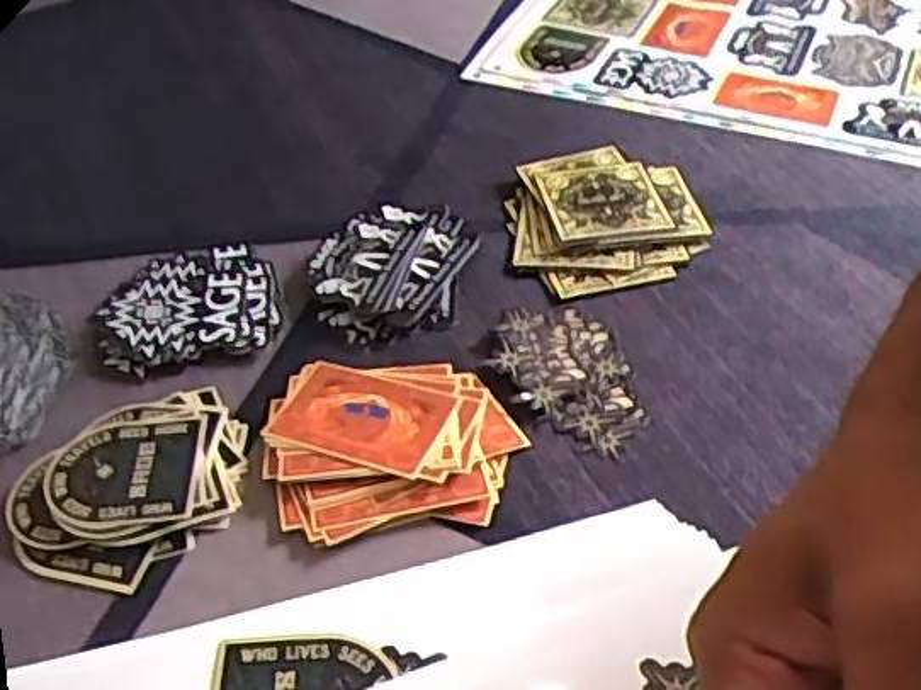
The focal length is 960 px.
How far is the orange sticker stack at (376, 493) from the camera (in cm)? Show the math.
Edges: (264, 443), (531, 443)
Physical span ≈ 12.3 cm
Span in pixels = 531 − 264 = 267 px
Distance from the camera = focal length × physical span / span in pixels = 960 × 12.3 / 267 = 44.2 cm
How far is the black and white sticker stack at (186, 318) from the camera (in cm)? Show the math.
Edges: (93, 330), (280, 289)
Physical span ≈ 10.3 cm
Span in pixels = √((280 − 93)² + (330 − 289)²) = 191 px
Distance from the camera = focal length × physical span / span in pixels = 960 × 10.3 / 191 = 51.8 cm
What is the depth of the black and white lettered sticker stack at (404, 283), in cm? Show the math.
Edges: (307, 260), (470, 260)
Physical span ≈ 9.0 cm
Span in pixels = 470 − 307 = 163 px
Distance from the camera = focal length × physical span / span in pixels = 960 × 9.0 / 163 = 53.0 cm
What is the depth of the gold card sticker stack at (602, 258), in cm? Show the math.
Edges: (510, 262), (709, 220)
Physical span ≈ 11.9 cm
Span in pixels = √((709 − 510)² + (262 − 220)²) = 203 px
Distance from the camera = focal length × physical span / span in pixels = 960 × 11.9 / 203 = 56.3 cm
